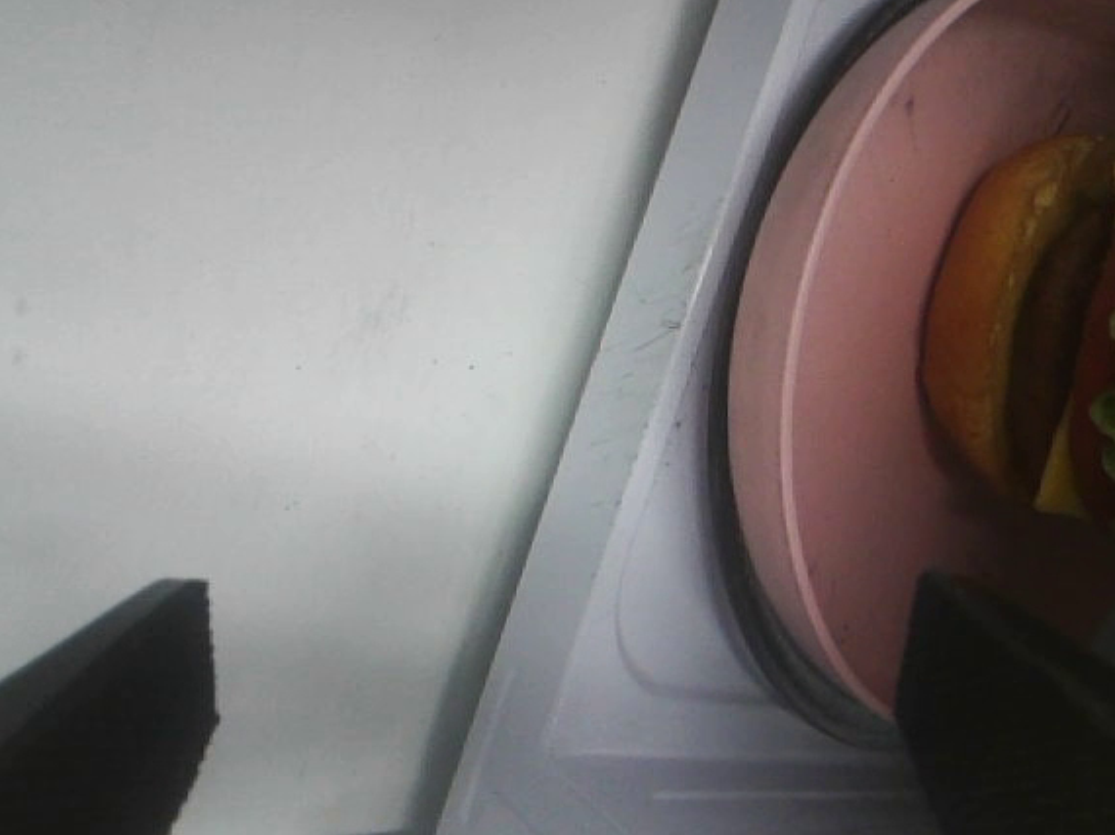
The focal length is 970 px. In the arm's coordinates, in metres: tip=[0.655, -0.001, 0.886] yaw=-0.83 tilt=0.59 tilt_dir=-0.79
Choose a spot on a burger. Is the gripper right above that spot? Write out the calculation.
Burger: pixel (1010, 356)
Where the gripper would land: (219, 363)
Offset right in the picture ≈ 0.166 m
Offset up in the picture ≈ -0.002 m
Picture right, in the arm's axes = (cos(yaw), sin(yaw)) = (cos(-0.83), sin(-0.83)) = (0.675, -0.738)
Picture up, in the arm's axes = (-sin(yaw), cos(yaw)) = (0.738, 0.675)
Move = offset right × picture right + offset up × picture up = 0.166 × (0.675, -0.738) + (-0.002) × (0.738, 0.675) = (0.111, -0.124) m
Target = tip + move = (0.655, -0.001) + (0.111, -0.124) = (0.766, -0.125) m
Length of the move = √(0.111² + (-0.124)²) = 0.166 m
Lined up (within 0.02 m)? 0.166 ≥ 0.02, so no
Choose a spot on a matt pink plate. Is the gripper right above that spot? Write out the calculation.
Matt pink plate: pixel (855, 413)
Where the gripper would land: (219, 363)
Offset right in the picture ≈ 0.148 m
Offset up in the picture ≈ -0.022 m
Picture right, in the arm's axes = (cos(yaw), sin(yaw)) = (cos(-0.83), sin(-0.83)) = (0.675, -0.738)
Picture up, in the arm's axes = (-sin(yaw), cos(yaw)) = (0.738, 0.675)
Move = offset right × picture right + offset up × picture up = 0.148 × (0.675, -0.738) + (-0.022) × (0.738, 0.675) = (0.084, -0.124) m
Target = tip + move = (0.655, -0.001) + (0.084, -0.124) = (0.739, -0.125) m
Length of the move = √(0.084² + (-0.124)²) = 0.150 m
Lined up (within 0.02 m)? 0.150 ≥ 0.02, so no
